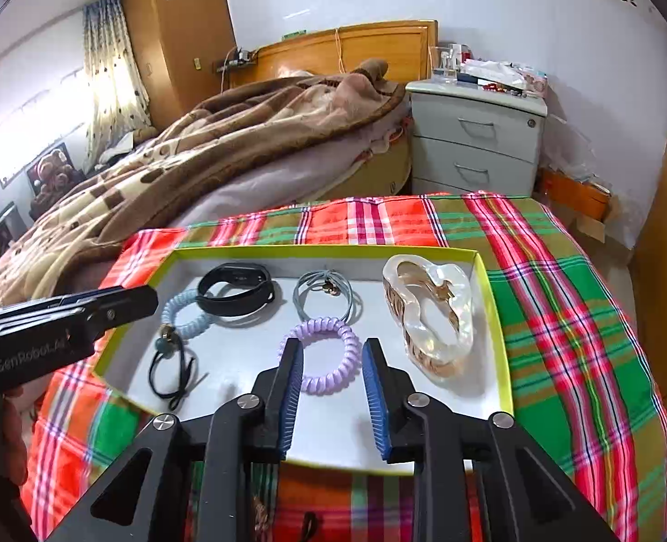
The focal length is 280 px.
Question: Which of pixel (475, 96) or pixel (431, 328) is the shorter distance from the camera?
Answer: Pixel (431, 328) is in front.

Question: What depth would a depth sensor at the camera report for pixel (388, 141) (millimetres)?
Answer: Depth: 752 millimetres.

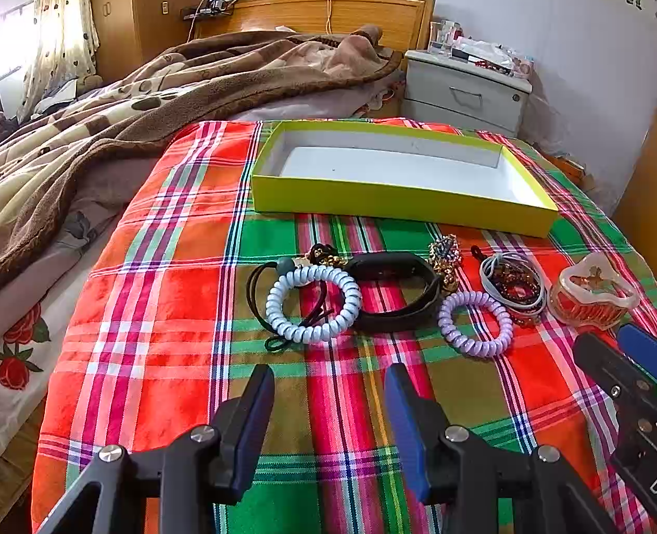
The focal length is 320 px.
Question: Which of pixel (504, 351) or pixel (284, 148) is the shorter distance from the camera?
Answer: Pixel (504, 351) is in front.

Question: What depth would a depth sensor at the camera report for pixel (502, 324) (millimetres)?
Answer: Depth: 178 millimetres.

